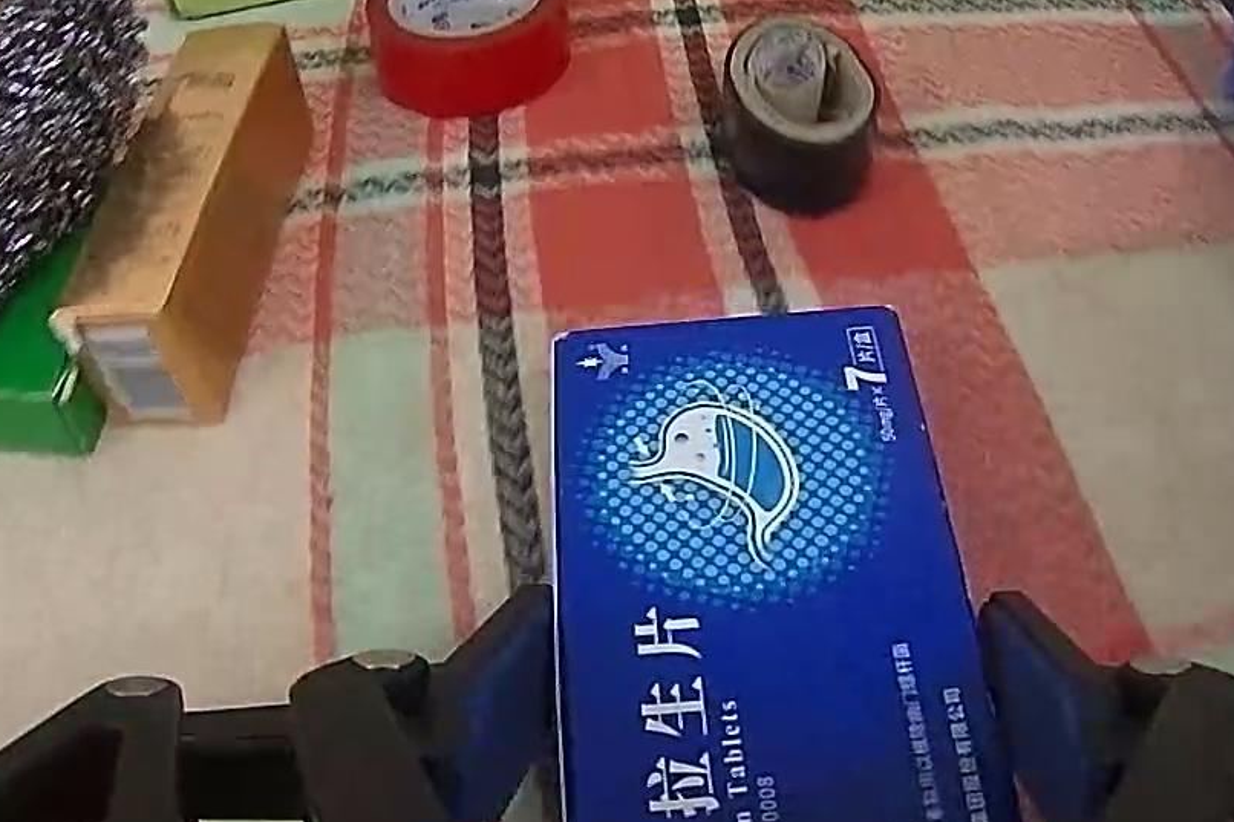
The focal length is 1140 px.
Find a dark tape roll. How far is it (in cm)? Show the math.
Position in the image: (801, 112)
Edges: (719, 103), (876, 130)
Size in pixels = √((876 − 719)² + (130 − 103)²) = 159 px
Physical size ≈ 3.3 cm
Depth = focal length × physical size / size in pixels = 1140 × 3.3 / 159 = 23.7 cm
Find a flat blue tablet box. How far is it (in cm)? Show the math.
Position in the image: (757, 464)
Edges: (558, 651), (972, 628)
Size in pixels = √((972 − 558)² + (651 − 628)²) = 415 px
Physical size ≈ 5.3 cm
Depth = focal length × physical size / size in pixels = 1140 × 5.3 / 415 = 14.6 cm
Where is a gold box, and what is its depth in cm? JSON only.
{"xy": [205, 219], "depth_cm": 18.5}
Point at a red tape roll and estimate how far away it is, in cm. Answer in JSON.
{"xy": [469, 28], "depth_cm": 23.8}
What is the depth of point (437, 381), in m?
0.197
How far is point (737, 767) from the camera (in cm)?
12.9
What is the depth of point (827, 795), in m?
0.126
